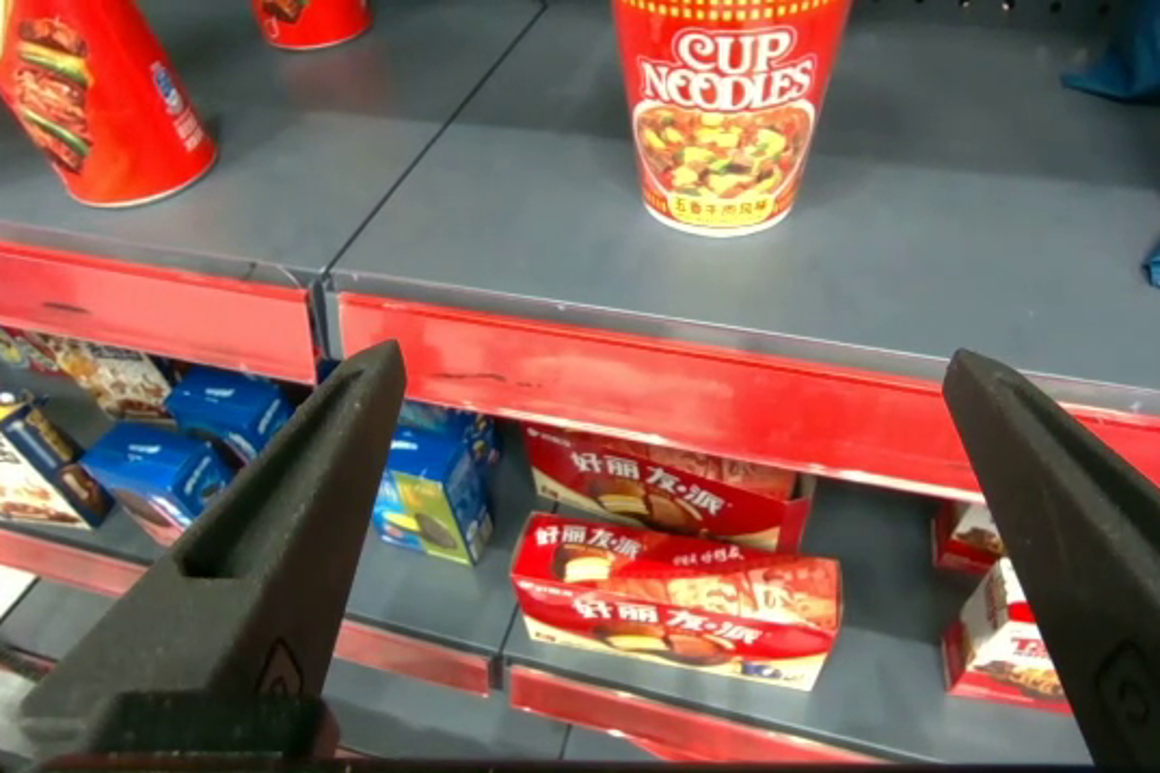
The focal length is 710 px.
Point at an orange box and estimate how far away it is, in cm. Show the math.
Position in the image: (679, 493)
Edges: (532, 465), (806, 515)
Span in pixels = sqrt((806 - 532)**2 + (515 - 465)**2) = 279 px
Real span ~ 25.2 cm
Distance = focal length * real span / span in pixels = 710 * 25.2 / 279 = 64.1 cm
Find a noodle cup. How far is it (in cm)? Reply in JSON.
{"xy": [726, 57], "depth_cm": 24.1}
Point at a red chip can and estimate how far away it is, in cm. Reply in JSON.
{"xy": [68, 55], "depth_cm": 27.4}
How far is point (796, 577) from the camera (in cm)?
52.0
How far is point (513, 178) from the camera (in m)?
0.333
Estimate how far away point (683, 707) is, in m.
0.571
